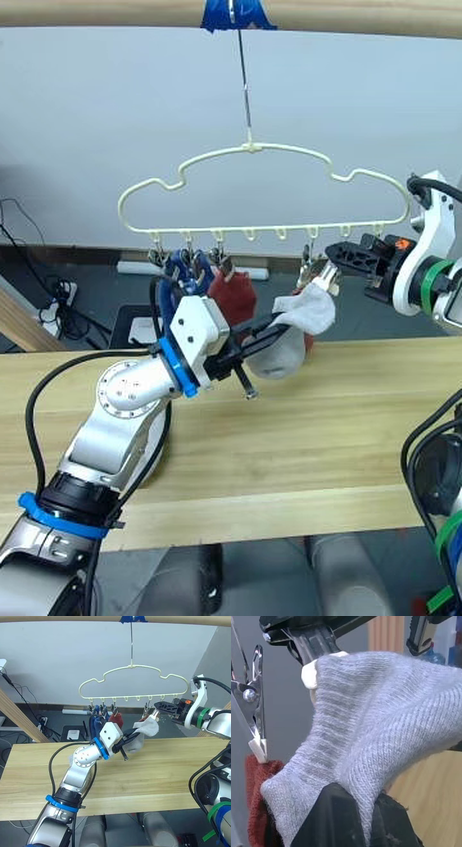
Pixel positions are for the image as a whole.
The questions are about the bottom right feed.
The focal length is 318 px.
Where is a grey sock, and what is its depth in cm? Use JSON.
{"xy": [389, 715], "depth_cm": 9.5}
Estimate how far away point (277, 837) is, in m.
0.12
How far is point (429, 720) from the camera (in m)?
0.08
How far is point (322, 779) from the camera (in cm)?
10.6
